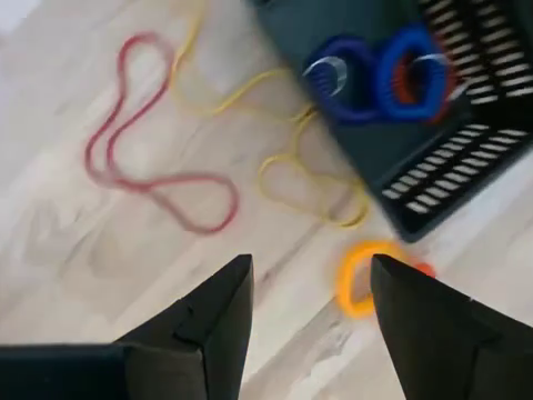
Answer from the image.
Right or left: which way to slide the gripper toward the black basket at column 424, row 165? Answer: right
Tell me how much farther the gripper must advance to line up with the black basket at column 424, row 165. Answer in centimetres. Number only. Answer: 11.5
